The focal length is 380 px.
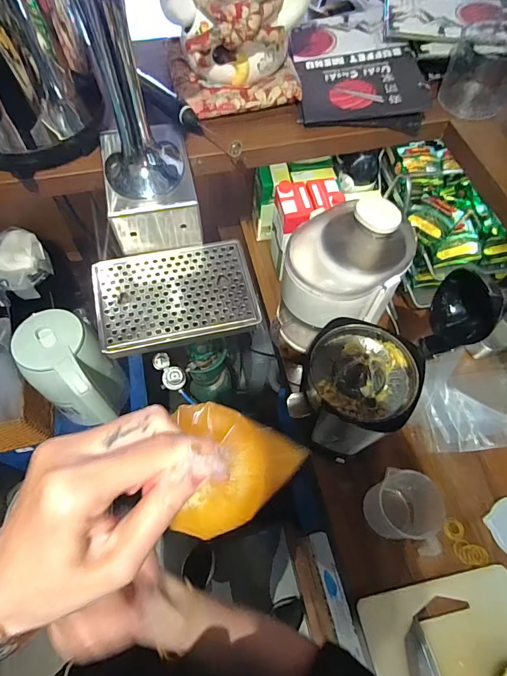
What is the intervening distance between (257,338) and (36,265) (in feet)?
2.196

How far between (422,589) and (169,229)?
0.689 meters

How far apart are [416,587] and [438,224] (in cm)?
60.4

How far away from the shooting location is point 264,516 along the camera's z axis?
1347 mm

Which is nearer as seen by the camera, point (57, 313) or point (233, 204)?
point (57, 313)

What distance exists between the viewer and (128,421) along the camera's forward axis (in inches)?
7.17

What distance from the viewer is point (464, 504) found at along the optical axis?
2.196ft

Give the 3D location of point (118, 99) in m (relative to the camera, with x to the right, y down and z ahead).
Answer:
(-0.162, -0.285, 0.459)

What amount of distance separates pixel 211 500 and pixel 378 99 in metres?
0.671

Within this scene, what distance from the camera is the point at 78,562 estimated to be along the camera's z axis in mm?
159

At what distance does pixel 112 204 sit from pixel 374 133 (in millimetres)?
438

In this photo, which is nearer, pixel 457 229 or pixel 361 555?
pixel 361 555

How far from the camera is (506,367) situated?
81.1 cm

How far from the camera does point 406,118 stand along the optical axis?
0.617 meters

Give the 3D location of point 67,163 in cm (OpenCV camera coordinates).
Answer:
(-29.0, -27.0, 59.1)

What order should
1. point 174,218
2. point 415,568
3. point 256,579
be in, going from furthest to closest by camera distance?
point 256,579
point 415,568
point 174,218

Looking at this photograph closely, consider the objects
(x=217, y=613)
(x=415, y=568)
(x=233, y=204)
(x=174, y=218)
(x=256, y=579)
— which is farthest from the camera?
(x=256, y=579)

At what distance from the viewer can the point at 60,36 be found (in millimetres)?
500

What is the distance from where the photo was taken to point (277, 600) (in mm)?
1260

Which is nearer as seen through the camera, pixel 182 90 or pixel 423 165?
pixel 182 90

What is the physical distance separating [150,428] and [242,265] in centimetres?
45.2

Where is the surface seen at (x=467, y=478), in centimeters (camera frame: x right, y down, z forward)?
(38.6, 25.6, 69.3)

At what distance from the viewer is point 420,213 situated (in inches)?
27.11
